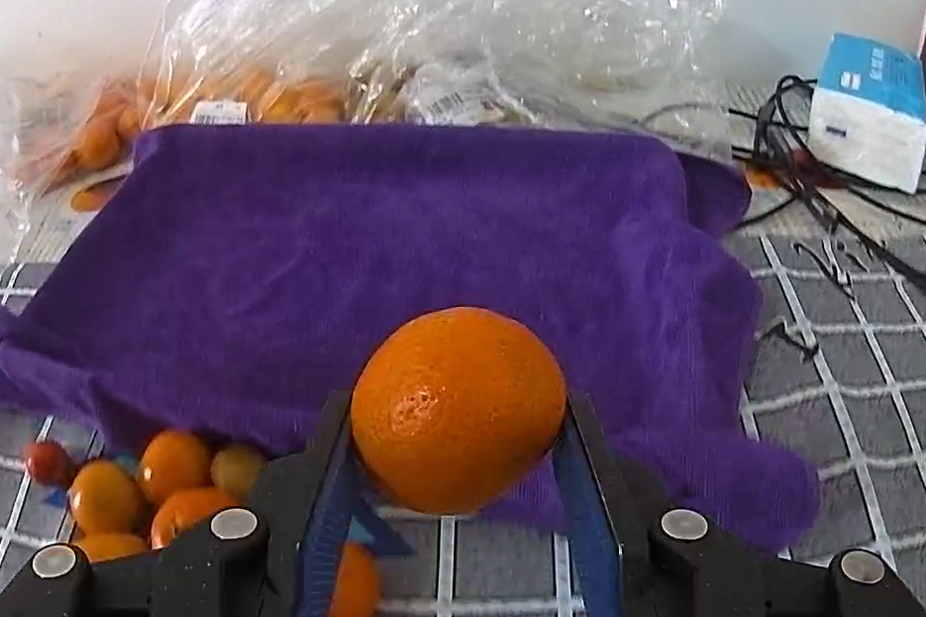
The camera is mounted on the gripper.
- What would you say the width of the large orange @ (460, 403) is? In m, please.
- Around 0.037 metres, I'd say.
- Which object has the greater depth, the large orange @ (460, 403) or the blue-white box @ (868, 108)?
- The blue-white box is farther.
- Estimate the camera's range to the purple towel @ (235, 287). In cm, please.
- 31.8 centimetres, roughly.
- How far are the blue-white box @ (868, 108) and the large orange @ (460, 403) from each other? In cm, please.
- About 37.9 centimetres apart.
